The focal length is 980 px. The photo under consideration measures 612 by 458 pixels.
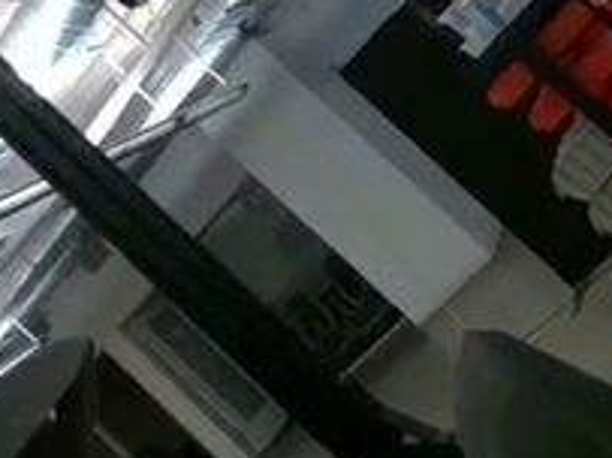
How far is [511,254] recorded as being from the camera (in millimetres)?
5245

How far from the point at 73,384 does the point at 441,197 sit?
5.280 meters

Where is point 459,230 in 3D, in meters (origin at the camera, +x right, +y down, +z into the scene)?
(0.786, 0.005, 5.309)

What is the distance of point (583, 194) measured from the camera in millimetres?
2779

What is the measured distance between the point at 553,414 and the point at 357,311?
5305 mm

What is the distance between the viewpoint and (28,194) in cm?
489.5

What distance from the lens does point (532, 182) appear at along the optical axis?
504.9 cm

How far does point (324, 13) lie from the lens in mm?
5314

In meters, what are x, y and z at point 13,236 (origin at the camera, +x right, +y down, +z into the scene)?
(-1.552, 0.041, 4.989)

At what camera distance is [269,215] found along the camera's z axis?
212.87 inches

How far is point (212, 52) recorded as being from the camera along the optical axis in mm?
5242

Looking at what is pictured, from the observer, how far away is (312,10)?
5.326m

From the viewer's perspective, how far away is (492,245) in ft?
17.321

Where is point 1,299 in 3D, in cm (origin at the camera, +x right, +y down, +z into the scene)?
(-162.5, 37.7, 501.3)

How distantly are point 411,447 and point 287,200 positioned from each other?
4686mm
